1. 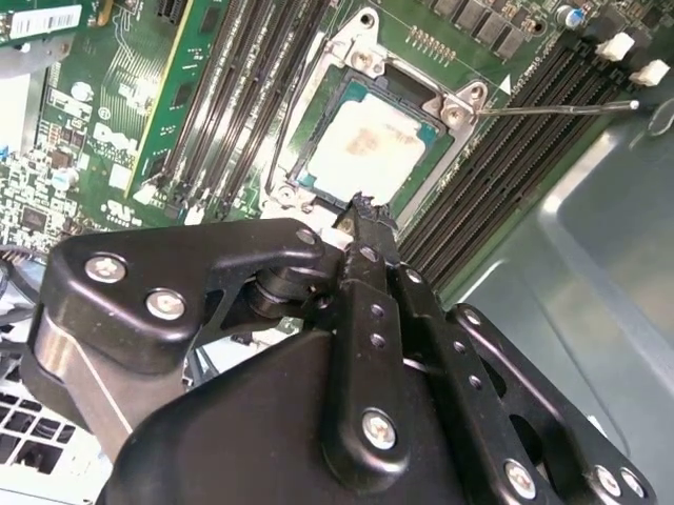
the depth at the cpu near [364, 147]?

185 millimetres

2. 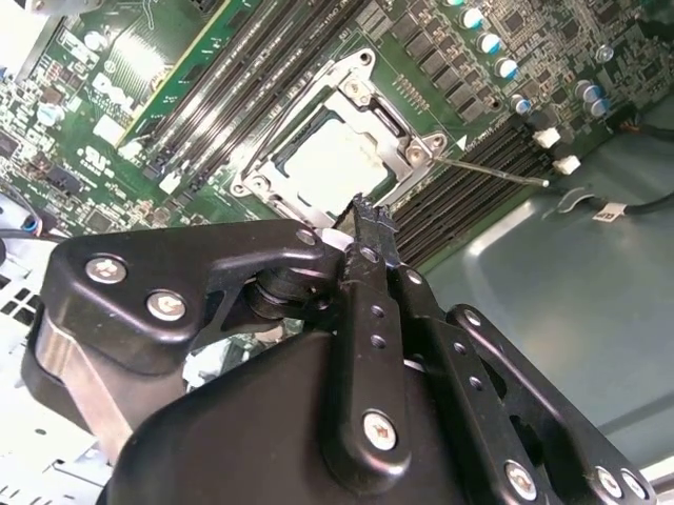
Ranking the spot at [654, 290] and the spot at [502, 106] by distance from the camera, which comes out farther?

the spot at [502, 106]

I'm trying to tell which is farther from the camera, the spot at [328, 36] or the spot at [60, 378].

the spot at [328, 36]

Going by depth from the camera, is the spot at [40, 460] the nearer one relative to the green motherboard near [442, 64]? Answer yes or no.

no

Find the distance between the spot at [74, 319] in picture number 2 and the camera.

65 millimetres

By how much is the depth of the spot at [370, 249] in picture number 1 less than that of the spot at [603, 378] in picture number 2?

24 millimetres

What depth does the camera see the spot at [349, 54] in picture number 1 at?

167 millimetres

